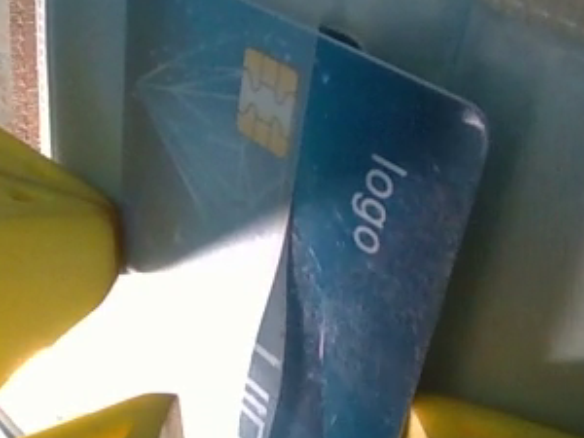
Query: the depth at the surface at x=370, y=63?
Result: 3.1 in
Query: Where along the depth axis is the blue card near x=314, y=180, counting from the camera?
Result: 3.5 in
Query: Which one's further back, the surface at x=49, y=104 or the surface at x=291, y=20?
Result: The surface at x=49, y=104
Query: Depth to the surface at x=567, y=302, please.
Result: 3.1 in
Query: camera to the surface at x=429, y=365 distance pls
Result: 3.7 in
Query: What's the depth to the surface at x=291, y=259?
Result: 3.8 in
